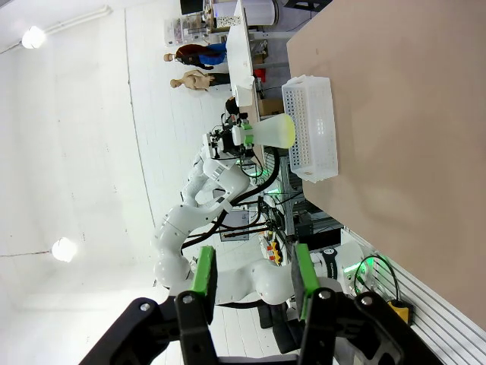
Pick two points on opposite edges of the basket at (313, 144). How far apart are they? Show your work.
True size ≈ 27.8 cm
Opposite edges: (305, 75), (316, 182)
Size in pixels = √((316 − 305)² + (182 − 75)²) = 108 px
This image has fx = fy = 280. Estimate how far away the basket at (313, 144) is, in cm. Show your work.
Distance from the camera = focal length × true size ÷ size in pixels = 280 × 27.8 ÷ 108 = 72.1 cm
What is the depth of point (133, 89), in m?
4.295
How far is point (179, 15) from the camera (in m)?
4.163
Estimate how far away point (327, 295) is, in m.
0.100
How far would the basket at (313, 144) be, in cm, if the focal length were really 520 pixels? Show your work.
Distance from the camera = focal length × true size ÷ size in pixels = 520 × 27.8 ÷ 108 = 133.9 cm
